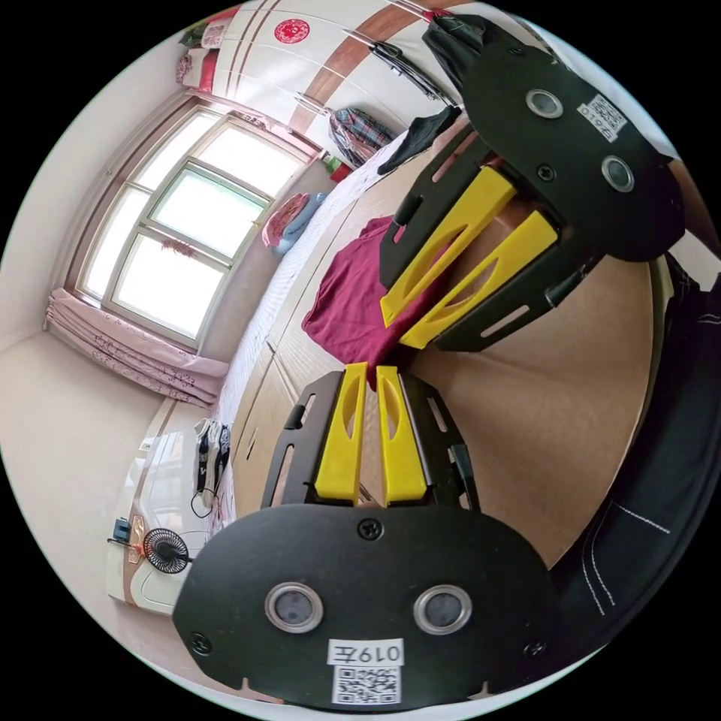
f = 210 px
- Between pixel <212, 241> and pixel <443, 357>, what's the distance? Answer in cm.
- About 407.3 cm
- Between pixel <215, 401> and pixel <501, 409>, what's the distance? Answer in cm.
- About 361.0 cm
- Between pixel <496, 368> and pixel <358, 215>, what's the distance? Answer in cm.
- About 70.1 cm
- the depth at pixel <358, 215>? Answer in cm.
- About 61.2 cm
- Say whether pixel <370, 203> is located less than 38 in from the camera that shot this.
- Yes
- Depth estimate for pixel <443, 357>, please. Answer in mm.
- About 192 mm
